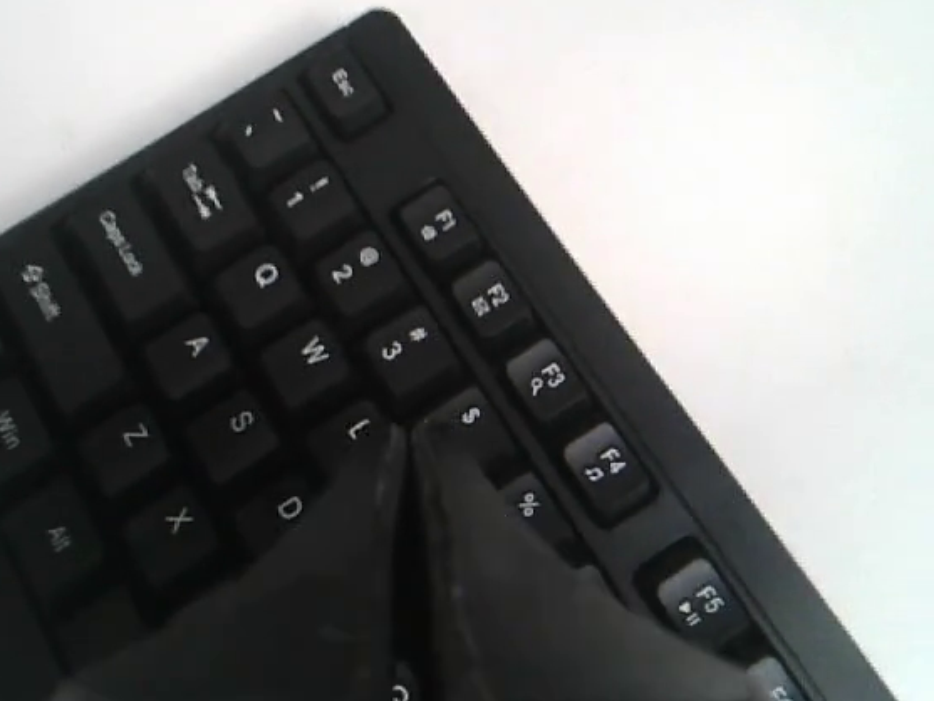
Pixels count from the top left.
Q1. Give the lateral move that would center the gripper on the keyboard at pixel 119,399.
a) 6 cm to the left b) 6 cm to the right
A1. a

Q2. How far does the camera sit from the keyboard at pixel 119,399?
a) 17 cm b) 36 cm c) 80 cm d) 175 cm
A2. a

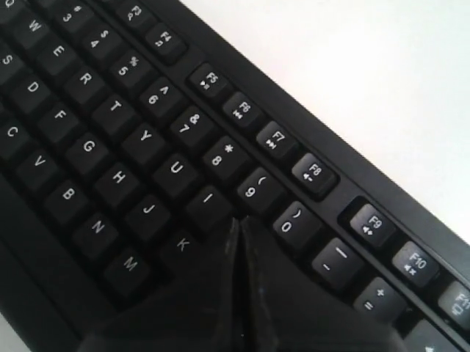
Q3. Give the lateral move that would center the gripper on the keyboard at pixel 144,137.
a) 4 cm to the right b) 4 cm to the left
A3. b

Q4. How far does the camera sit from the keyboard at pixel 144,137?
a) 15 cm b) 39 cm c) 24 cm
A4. a

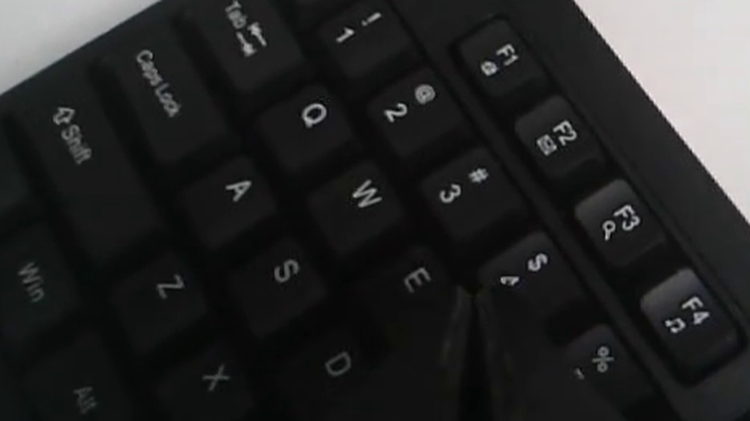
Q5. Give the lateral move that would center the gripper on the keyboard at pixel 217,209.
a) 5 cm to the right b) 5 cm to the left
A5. b

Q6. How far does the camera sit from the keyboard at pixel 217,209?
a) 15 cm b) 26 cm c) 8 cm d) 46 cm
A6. a

